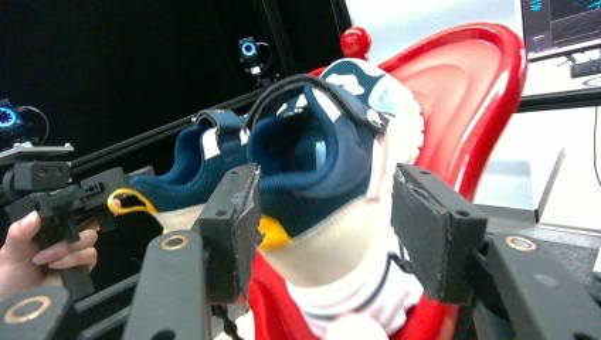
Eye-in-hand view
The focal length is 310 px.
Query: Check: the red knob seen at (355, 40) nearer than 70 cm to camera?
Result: yes
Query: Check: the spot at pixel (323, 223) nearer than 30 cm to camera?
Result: yes
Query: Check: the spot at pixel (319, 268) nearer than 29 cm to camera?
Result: yes
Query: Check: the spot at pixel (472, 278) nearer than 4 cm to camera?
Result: no
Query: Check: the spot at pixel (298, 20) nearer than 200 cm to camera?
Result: yes
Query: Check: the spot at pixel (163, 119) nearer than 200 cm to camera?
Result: yes
